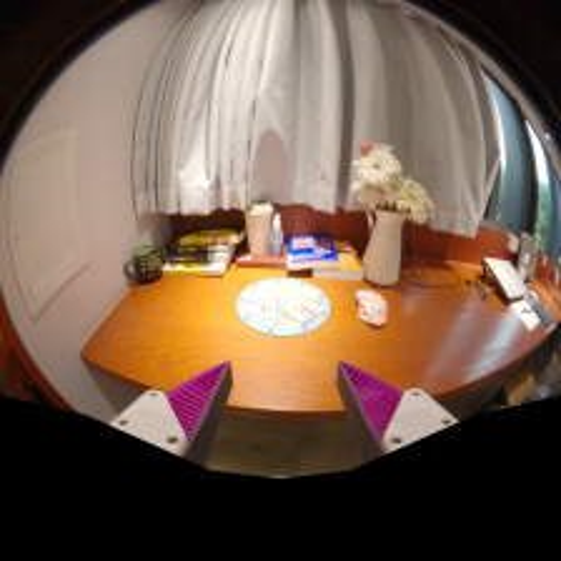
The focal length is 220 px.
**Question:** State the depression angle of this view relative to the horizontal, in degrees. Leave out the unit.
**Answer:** 32

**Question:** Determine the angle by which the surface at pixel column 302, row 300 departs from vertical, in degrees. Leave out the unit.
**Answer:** 89

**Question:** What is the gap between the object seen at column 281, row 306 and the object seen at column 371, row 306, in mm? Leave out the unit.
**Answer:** 65

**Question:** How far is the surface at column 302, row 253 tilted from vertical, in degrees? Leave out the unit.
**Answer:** 83

